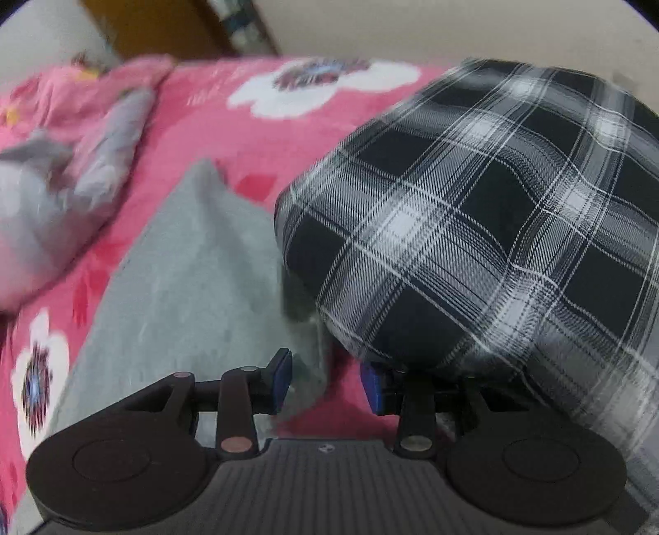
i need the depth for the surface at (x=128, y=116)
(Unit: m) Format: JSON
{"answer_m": 0.404}

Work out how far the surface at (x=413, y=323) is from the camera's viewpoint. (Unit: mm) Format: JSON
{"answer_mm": 110}

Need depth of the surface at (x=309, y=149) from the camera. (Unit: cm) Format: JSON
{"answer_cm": 25.4}

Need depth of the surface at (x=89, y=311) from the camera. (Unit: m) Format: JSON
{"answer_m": 0.269}

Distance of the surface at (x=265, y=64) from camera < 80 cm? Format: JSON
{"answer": true}

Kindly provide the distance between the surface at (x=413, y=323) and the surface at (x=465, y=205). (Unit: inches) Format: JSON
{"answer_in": 2.0}

